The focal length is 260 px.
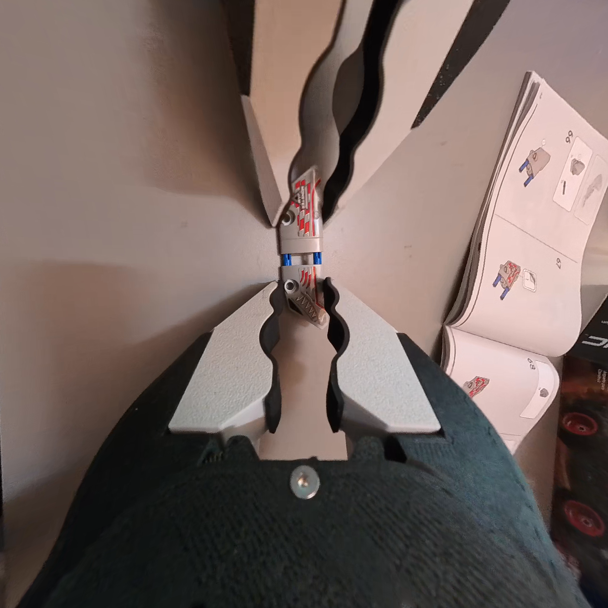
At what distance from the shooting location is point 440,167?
179 millimetres

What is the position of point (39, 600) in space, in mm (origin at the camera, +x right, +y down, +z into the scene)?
(-41, 46, 39)

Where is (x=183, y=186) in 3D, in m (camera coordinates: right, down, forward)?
(-0.064, -0.062, 0.135)

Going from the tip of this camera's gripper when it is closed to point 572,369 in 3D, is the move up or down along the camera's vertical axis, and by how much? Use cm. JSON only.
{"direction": "down", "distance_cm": 7.7}

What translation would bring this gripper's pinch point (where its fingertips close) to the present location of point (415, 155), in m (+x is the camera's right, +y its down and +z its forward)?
(0.076, -0.086, 0.020)

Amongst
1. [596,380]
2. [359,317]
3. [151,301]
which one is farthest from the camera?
[596,380]

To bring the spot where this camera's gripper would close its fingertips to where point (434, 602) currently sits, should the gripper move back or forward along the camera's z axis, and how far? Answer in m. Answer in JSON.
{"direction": "back", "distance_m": 0.116}

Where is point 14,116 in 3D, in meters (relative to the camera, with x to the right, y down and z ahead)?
(-0.126, -0.082, 0.112)

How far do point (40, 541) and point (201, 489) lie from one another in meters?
0.177

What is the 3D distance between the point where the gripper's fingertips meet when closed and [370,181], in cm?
7.9

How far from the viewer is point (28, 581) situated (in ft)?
0.452

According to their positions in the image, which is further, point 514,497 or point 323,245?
point 323,245

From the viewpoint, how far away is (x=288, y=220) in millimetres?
145

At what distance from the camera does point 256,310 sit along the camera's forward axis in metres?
0.105

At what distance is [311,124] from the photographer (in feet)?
0.490

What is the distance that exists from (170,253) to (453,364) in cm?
20.3

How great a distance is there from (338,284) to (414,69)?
8.5cm

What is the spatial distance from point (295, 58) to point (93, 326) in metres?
0.148

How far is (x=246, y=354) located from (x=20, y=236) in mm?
127

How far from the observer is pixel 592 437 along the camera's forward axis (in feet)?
0.771

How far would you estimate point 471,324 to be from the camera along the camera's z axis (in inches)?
7.59

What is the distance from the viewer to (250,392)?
2.80 inches

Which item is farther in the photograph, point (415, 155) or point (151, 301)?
point (415, 155)

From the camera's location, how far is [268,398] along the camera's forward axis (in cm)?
7.1

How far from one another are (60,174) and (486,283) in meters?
0.261

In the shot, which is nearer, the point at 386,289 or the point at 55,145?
the point at 55,145

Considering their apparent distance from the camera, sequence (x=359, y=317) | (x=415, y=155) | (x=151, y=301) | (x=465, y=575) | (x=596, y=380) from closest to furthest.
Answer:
(x=465, y=575)
(x=359, y=317)
(x=151, y=301)
(x=415, y=155)
(x=596, y=380)
